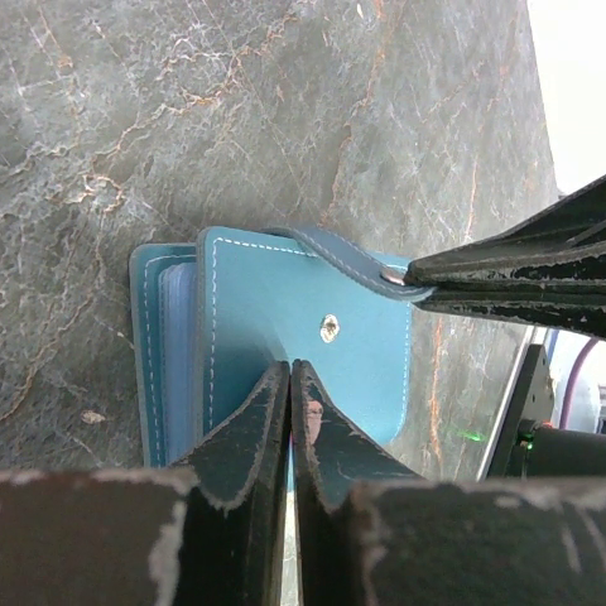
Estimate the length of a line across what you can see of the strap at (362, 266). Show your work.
Physical span ≈ 4.3 cm
Edge pixels: (291, 227), (422, 300)
Apparent span = √((422 − 291)² + (300 − 227)²) = 150 px
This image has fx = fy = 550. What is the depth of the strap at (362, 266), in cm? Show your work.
Distance from the camera = focal length × physical span / apparent span = 550 × 4.3 / 150 = 15.8 cm
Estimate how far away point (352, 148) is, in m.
0.220
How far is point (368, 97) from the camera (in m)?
0.228
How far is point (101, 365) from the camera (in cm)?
12.9
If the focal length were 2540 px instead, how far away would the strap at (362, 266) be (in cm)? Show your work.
Distance from the camera = focal length × physical span / apparent span = 2540 × 4.3 / 150 = 72.8 cm
